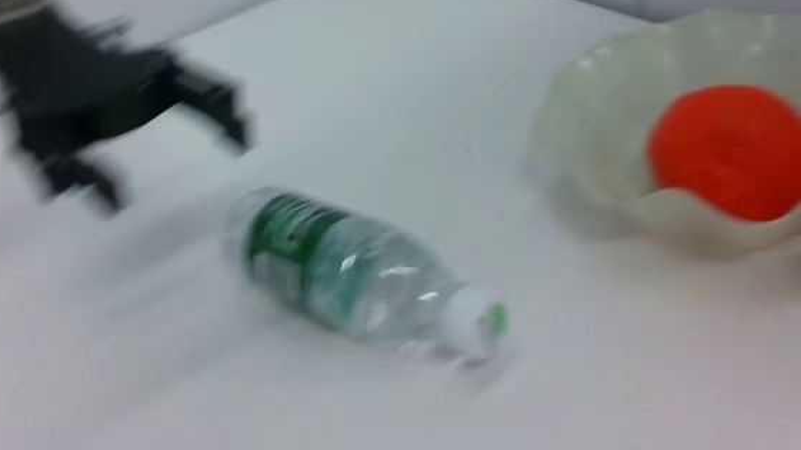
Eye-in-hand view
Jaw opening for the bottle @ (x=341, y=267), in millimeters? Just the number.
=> 62
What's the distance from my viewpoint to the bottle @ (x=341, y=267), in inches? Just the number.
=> 18
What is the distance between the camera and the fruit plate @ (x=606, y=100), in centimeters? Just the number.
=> 56
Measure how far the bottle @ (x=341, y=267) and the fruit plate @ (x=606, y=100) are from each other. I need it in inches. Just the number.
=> 9
